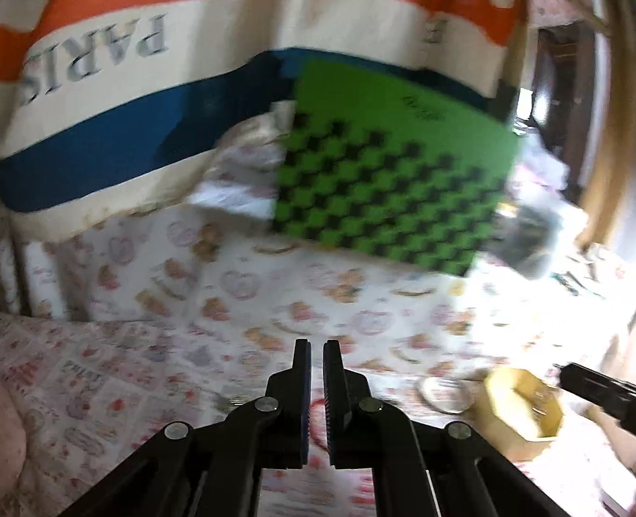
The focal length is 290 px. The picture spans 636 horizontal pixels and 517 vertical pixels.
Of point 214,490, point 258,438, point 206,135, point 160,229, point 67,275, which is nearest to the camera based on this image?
point 214,490

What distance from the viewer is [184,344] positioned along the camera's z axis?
0.264 metres

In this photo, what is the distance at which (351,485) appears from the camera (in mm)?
172

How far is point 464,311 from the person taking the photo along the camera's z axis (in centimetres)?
26.5

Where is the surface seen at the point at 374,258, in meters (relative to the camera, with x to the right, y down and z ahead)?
(0.048, 0.000, 0.244)

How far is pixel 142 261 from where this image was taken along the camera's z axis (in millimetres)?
249

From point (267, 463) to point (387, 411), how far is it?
0.038m

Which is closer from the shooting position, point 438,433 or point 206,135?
point 438,433

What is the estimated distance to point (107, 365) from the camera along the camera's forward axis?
212 mm

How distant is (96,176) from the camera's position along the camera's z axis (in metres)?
0.173

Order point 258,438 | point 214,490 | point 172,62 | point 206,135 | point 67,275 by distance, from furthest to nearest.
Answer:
point 67,275
point 206,135
point 172,62
point 258,438
point 214,490

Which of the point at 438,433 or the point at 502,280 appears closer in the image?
the point at 438,433

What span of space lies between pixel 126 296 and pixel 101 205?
117 millimetres

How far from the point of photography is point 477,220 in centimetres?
20.1

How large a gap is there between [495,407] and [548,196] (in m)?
0.227

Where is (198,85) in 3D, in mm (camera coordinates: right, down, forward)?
(-94, -140, 188)

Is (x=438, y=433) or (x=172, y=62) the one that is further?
(x=172, y=62)

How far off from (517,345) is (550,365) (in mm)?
107

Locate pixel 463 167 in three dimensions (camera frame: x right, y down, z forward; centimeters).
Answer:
(10.5, -6.7, 18.3)

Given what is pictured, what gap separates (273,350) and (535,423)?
0.339 metres

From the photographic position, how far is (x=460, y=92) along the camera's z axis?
250 millimetres

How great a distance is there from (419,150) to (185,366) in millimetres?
268

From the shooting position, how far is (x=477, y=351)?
0.950 feet
